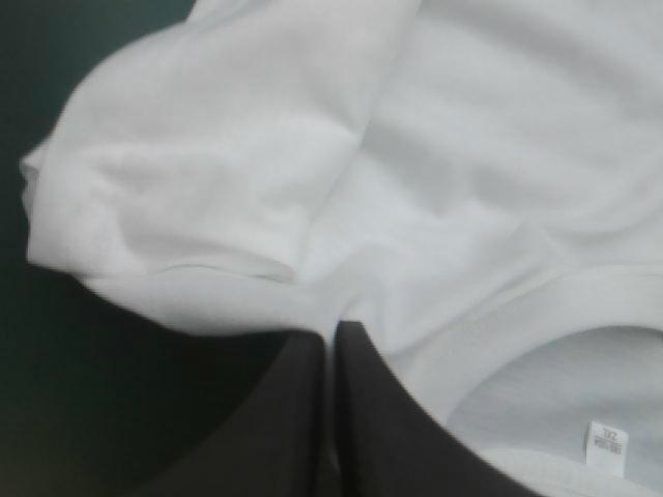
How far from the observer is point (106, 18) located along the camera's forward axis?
18.5 cm

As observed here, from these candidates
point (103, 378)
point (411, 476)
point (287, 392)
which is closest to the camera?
point (411, 476)

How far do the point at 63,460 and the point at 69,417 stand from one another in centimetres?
1.3

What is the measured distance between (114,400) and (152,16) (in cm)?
13.4

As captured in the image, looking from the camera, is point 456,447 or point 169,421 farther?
point 169,421

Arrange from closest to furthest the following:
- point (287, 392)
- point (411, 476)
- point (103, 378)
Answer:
point (411, 476), point (287, 392), point (103, 378)

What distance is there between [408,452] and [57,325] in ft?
0.461

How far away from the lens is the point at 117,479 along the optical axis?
16.5cm

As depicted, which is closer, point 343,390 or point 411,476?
point 411,476

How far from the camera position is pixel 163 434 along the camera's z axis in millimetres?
169

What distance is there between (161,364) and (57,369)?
0.104ft

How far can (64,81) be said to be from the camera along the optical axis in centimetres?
17.9

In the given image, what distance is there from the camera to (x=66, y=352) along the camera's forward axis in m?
0.167

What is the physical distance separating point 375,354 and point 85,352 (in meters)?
0.114

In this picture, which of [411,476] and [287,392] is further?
[287,392]

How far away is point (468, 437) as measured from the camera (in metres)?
0.161

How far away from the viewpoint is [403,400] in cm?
8.3

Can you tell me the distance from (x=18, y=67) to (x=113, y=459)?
13.5 cm

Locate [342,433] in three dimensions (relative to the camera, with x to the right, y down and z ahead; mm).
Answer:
(3, 40, 99)

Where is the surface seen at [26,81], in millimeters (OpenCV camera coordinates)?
(-103, -48, 177)

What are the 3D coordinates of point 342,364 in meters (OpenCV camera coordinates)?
(0.003, 0.027, 0.096)

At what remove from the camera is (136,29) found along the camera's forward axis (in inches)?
7.30

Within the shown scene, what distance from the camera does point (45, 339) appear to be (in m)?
0.167
